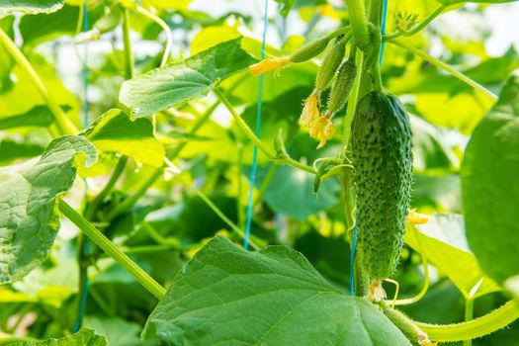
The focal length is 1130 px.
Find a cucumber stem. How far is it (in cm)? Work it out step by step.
Location: (112, 250)
Edge pixels: (58, 202), (163, 296)
Size in pixels = √((163 - 58)² + (296 - 202)²) = 141 px
Actual size ≈ 8.4 cm
Distance = focal length × actual size / size in pixels = 1130 × 8.4 / 141 = 67.3 cm
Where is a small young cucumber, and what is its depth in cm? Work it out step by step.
Location: (381, 180)
Edge pixels: (381, 93), (381, 279)
Size in pixels = 279 - 93 = 186 px
Actual size ≈ 10.4 cm
Distance = focal length × actual size / size in pixels = 1130 × 10.4 / 186 = 63.2 cm
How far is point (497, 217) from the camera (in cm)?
53.5
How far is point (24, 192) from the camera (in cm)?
63.1
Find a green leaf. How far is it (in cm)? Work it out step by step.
Location: (184, 79)
Edge pixels: (123, 104), (246, 53)
Size in pixels = √((246 - 123)² + (104 - 53)²) = 133 px
Actual size ≈ 8.3 cm
Distance = focal length × actual size / size in pixels = 1130 × 8.3 / 133 = 70.5 cm
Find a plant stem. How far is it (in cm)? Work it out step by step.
Location: (445, 67)
Edge pixels: (389, 40), (497, 98)
Size in pixels = √((497 - 389)² + (98 - 40)²) = 123 px
Actual size ≈ 7.4 cm
Distance = focal length × actual size / size in pixels = 1130 × 7.4 / 123 = 68.0 cm
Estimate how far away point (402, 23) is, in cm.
63.5
